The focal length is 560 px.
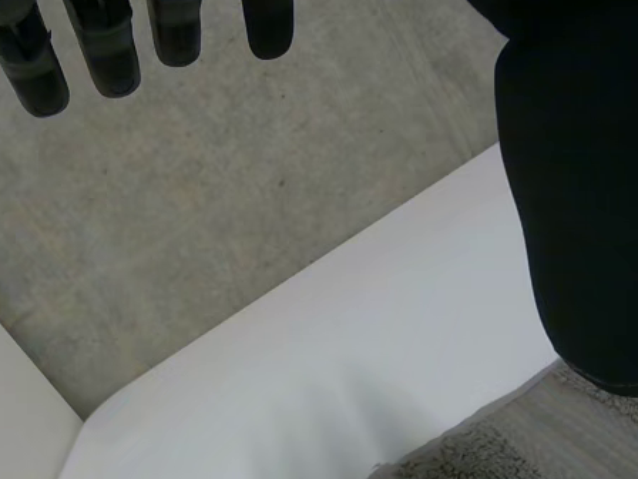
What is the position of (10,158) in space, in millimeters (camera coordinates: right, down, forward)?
(-337, -88, 597)

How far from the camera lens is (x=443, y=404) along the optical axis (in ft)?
1.045

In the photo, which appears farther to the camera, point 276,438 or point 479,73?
point 479,73

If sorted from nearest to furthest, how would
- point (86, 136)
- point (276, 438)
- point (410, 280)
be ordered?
point (276, 438) → point (410, 280) → point (86, 136)

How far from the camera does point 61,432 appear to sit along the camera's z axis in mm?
585

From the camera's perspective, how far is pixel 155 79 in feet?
2.004

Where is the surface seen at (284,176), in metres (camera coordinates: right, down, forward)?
(-0.041, -0.073, 0.655)

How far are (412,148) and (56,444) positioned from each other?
516mm

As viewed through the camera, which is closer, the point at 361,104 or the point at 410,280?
the point at 410,280

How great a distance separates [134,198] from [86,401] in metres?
0.255

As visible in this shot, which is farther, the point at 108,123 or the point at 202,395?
the point at 108,123

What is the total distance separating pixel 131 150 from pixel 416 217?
0.323 m

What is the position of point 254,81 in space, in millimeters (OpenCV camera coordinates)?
(-73, -175, 630)

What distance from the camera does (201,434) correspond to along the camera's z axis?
443mm

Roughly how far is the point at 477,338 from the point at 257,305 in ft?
1.125

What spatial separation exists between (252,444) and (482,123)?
1.571 ft

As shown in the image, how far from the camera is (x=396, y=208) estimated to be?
0.678 m

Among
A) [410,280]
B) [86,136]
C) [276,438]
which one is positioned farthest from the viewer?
[86,136]

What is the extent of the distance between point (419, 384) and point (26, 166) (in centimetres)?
49.1

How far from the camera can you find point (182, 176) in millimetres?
634

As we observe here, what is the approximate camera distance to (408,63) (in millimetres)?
659

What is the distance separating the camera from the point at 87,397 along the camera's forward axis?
0.656 m

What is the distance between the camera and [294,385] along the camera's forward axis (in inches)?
16.96
